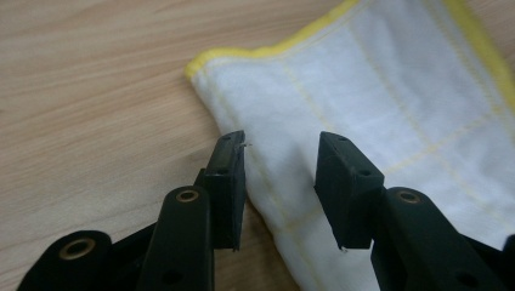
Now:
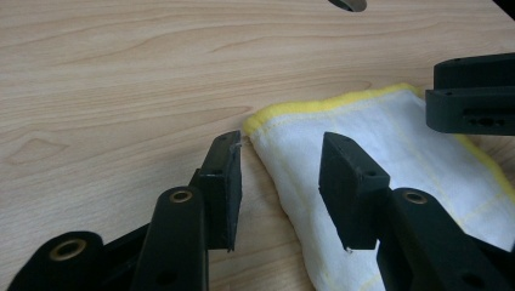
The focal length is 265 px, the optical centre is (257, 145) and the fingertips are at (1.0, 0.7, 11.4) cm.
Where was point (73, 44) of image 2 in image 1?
[12, 18]
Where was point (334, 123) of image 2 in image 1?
[282, 64]
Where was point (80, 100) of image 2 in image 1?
[18, 68]
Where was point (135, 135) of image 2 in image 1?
[73, 95]
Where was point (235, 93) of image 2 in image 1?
[178, 48]
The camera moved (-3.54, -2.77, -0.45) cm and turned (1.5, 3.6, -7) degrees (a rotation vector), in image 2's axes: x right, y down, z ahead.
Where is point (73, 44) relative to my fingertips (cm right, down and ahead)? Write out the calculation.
Same point in image 1: (12, 18)
Lens distortion: small
With the camera's turn undone = (12, 18) rotated by (-1.5, -3.6, 7) degrees = (1, -12)
Parallax in x = 1 − 73 = -72 px
Pixels from centre = 1 − 257 = -256 px
Depth = (focal length × move right − pixels from centre × move ahead) / parallax = (265 × (-3.54) − (-256) × (-0.45)) / (-72) = (-938.1 − 115.2) / (-72) = -1053.3 / (-72) = 14.6 cm
Right of the camera ≈ -10.3 cm
Down from the camera ≈ -5.7 cm
From the fingertips = (right, down, depth) − fingertips = (-10.3, -5.7, 14.6) − (1.0, 0.7, 11.4) = (-11.3, -6.4, 3.2) cm
Is that point where the fingertips would close? no
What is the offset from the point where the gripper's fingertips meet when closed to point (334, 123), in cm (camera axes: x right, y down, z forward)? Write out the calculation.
Same point in image 1: (282, 64)
Lens distortion: small
With the camera's turn undone = (282, 64) rotated by (-1.5, -3.6, 7) degrees = (274, 74)
Parallax in x = 274 − 334 = -60 px
Pixels from centre = 274 − 257 = 17 px
Depth = (focal length × move right − pixels from centre × move ahead) / parallax = (265 × (-3.54) − 17 × (-0.45)) / (-60) = (-938.1 − (-7.65)) / (-60) = -930.45 / (-60) = 15.5 cm
Right of the camera = (x − centre x) × depth / focal length = (334 − 257) × 15.5 / 265 = 4.5 cm
Down from the camera = (y − centre y) × depth / focal length = (123 − 145) × 15.5 / 265 = -1.3 cm
From the fingertips = (right, down, depth) − fingertips = (4.5, -1.3, 15.5) − (1.0, 0.7, 11.4) = (3.5, -2.0, 4.1) cm
Is that point where the fingertips would close? no
